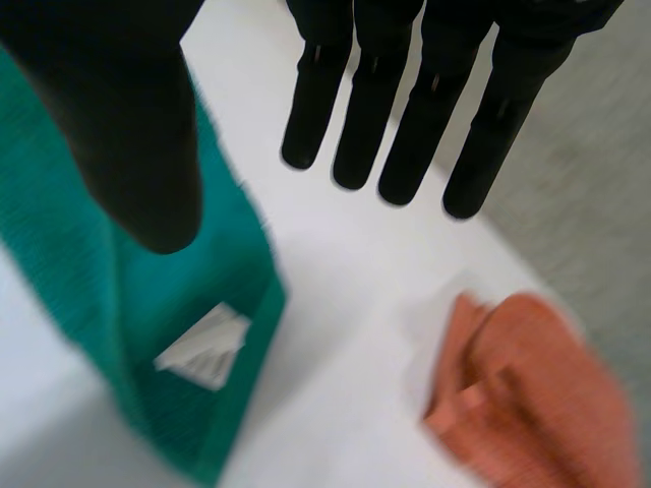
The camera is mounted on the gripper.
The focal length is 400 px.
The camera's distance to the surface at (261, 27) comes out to 62.3 centimetres.
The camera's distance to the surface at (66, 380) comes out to 20.0 centimetres.
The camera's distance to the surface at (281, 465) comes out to 23.6 centimetres.
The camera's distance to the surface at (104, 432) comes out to 19.7 centimetres.
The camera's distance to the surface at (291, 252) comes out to 35.0 centimetres.
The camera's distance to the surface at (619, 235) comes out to 59.3 centimetres.
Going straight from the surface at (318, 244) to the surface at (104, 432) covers 22.8 centimetres.
